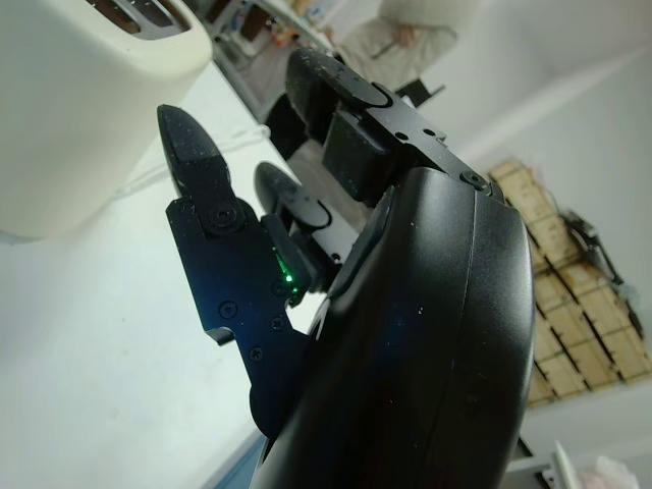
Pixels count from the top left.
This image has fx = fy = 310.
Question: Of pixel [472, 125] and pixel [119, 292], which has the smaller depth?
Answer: Pixel [119, 292], it seems.

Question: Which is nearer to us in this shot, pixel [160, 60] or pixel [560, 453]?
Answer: Pixel [160, 60] is the nearer one.

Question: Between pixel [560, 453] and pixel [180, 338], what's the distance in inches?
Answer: I'd say 65.4 inches.

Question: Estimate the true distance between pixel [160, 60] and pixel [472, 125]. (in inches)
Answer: I get 147.0 inches.

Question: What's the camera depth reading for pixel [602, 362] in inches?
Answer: Looks like 110.6 inches.

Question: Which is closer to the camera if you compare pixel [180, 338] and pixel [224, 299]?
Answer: I'd say pixel [224, 299].

